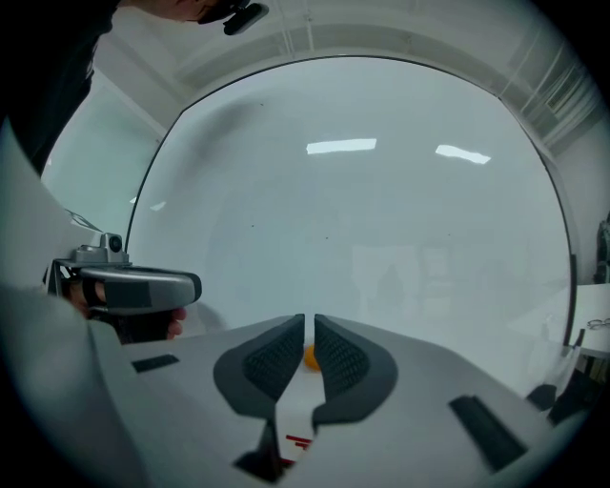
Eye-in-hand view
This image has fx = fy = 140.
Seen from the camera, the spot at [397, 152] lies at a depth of 5.6 inches.
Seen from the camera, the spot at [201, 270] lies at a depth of 6.5 inches.
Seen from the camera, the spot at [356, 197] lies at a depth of 5.6 inches.
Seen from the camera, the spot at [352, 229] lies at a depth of 5.4 inches.
